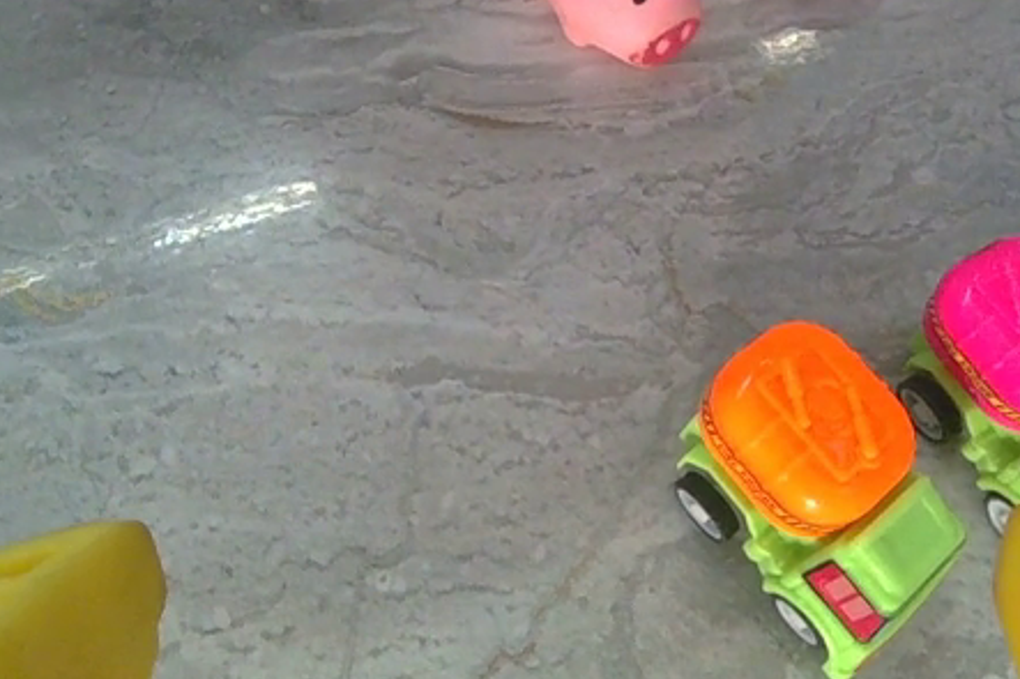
<question>Hey, quick question: would the orange-topped toy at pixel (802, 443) be too wide for the gripper if the fingers open to 0.02 m?</question>
<answer>yes</answer>
<question>Which side of the image should the orange-topped toy move toward to become horizontally centred?</question>
<answer>left</answer>
